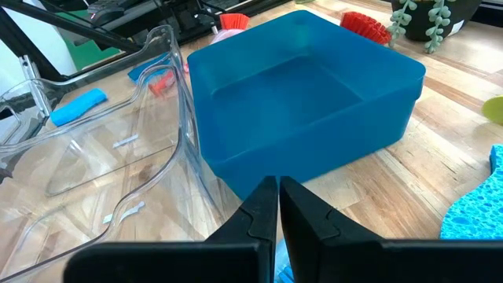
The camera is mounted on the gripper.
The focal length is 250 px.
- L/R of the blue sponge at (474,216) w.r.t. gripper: right
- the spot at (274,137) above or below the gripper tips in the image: above
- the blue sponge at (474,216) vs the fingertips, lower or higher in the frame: lower
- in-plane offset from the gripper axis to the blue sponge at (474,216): 13.1 cm right, 4.7 cm down
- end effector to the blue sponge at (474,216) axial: 4.0 cm
